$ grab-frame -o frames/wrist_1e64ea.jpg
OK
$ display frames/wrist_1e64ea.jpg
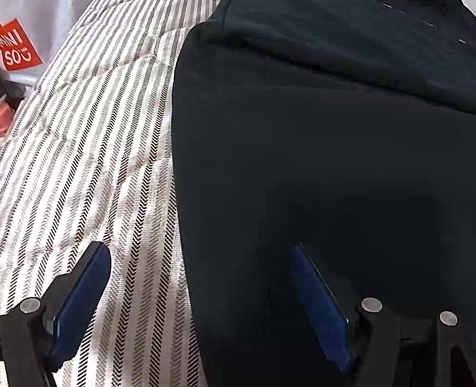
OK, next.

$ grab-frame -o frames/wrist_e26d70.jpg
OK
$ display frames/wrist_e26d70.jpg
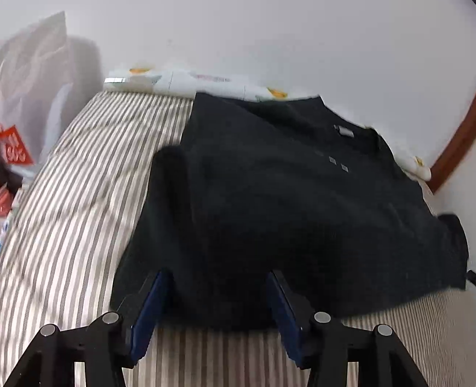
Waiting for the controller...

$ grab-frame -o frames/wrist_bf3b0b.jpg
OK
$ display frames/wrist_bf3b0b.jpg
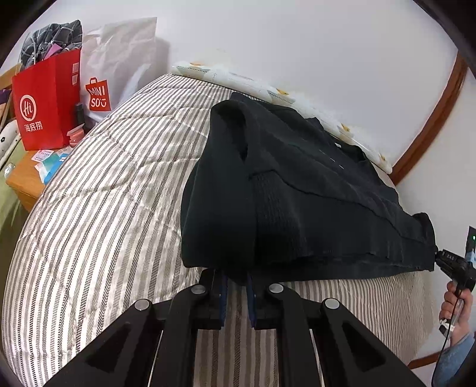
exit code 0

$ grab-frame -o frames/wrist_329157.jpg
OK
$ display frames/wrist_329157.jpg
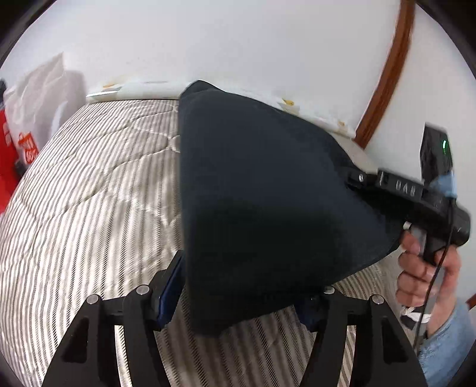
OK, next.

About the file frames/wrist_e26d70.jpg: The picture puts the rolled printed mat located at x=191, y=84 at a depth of 330 millimetres.
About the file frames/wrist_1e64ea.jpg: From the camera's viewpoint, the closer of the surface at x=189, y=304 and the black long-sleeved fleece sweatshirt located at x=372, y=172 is the surface at x=189, y=304.
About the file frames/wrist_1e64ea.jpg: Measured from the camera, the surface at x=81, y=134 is 162 millimetres away.
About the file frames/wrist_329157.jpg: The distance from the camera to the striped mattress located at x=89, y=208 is 140 millimetres.
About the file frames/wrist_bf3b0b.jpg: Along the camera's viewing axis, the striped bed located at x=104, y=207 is 125 millimetres out.
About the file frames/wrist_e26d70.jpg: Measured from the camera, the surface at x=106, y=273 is 138 millimetres away.
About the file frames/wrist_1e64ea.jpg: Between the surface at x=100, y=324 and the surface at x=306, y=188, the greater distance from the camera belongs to the surface at x=306, y=188.
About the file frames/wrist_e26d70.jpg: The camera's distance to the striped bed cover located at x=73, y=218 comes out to 156 millimetres.
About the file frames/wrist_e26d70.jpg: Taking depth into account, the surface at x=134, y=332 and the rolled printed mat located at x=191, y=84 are 353 millimetres apart.
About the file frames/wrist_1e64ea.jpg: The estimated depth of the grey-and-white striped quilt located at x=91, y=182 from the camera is 145 millimetres.
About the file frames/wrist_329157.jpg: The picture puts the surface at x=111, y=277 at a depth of 107 millimetres.
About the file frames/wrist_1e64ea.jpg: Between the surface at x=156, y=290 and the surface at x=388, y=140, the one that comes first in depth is the surface at x=156, y=290.
